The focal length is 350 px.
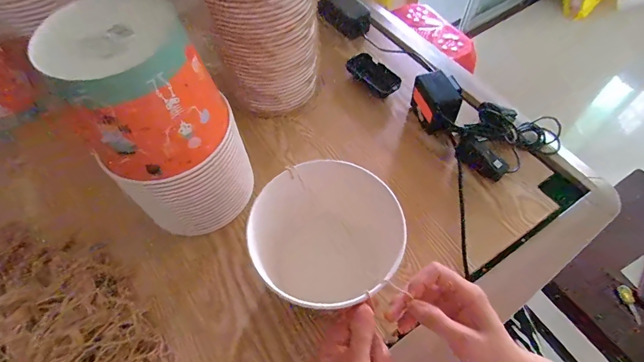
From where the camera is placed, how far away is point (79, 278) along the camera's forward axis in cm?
43.6

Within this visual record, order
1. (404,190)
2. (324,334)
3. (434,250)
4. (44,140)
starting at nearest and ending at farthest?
(324,334), (434,250), (404,190), (44,140)

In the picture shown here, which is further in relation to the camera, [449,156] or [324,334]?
[449,156]

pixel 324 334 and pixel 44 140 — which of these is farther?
pixel 44 140

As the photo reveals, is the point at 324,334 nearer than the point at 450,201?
Yes

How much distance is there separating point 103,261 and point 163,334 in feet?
0.45

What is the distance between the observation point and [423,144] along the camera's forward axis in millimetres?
580

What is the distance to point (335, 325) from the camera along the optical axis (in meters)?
0.43

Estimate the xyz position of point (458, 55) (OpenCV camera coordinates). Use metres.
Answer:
(0.406, -0.373, 1.045)

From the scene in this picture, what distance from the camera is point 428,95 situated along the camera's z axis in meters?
0.58

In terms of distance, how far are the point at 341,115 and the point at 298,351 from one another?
0.38m

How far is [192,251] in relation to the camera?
0.50m

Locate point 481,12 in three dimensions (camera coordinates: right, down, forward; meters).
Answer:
(0.938, -0.991, 2.061)

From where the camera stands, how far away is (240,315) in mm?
443

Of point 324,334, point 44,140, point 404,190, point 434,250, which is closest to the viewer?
point 324,334

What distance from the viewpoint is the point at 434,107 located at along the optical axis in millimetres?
575

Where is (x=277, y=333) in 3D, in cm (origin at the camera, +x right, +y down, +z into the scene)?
(-5.5, 18.9, 43.4)

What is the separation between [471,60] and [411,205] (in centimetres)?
70.6

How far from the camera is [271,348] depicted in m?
0.43

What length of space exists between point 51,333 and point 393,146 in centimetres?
51.7

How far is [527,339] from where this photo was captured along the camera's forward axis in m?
0.59

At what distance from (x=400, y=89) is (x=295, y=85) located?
205 mm

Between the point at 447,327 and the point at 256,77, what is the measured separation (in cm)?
46.1
